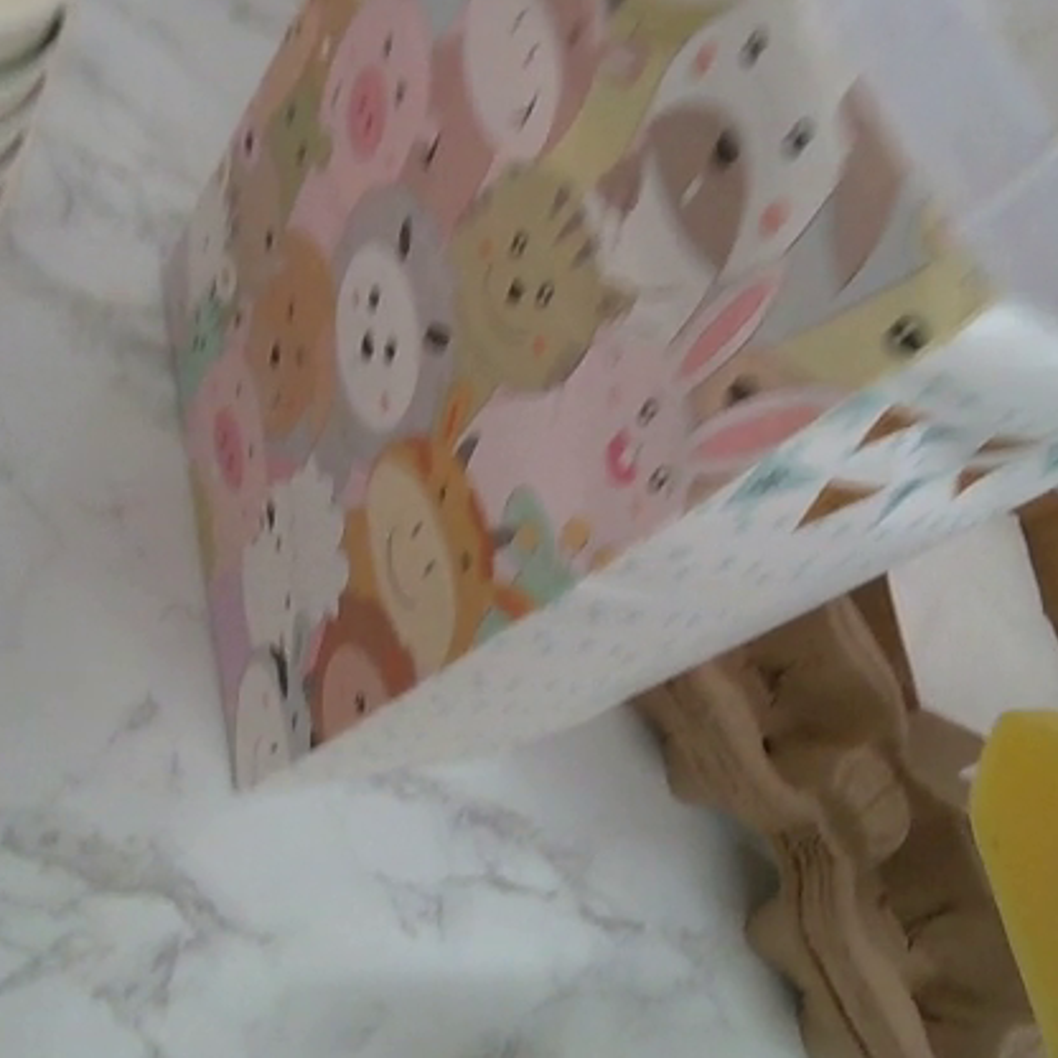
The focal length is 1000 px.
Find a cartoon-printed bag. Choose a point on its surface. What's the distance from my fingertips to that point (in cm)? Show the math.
Where the fingertips would meet: at (479, 754), depth ≈ 9.5 cm
Cartoon-printed bag: at (644, 270), depth ≈ 18.5 cm
Ahead = object depth − fingertip depth = 18.5 − 9.5 = 9.0 cm
Right of the fingertips ≈ 3.2 cm
Down from the fingertips ≈ -6.2 cm
Total distance = √(ahead² + right² + down²) = √(9.0² + 3.2² + (-6.2)²) = 11.4 cm
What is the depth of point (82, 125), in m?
0.423
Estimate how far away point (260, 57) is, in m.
0.511
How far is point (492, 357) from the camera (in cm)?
22.0
